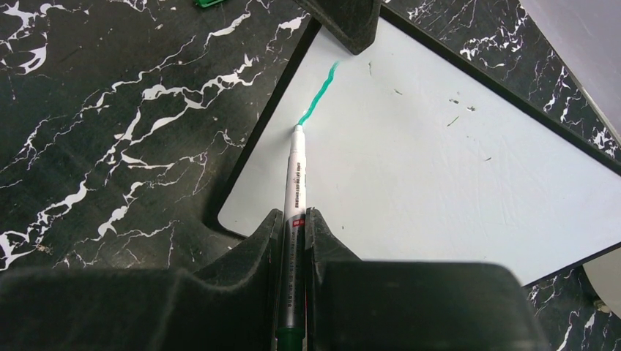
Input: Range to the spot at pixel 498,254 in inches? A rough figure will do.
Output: 11 inches.
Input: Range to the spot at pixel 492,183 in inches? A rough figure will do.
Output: 9 inches.
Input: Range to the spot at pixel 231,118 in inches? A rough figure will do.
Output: 12 inches.
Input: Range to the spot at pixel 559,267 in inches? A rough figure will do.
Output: 11 inches.
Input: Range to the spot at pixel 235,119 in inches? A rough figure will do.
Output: 12 inches.
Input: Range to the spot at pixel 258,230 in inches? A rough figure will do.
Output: 5 inches.
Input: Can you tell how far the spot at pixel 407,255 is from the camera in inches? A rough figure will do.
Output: 11 inches.
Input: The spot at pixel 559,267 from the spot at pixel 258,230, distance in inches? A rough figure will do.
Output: 12 inches.
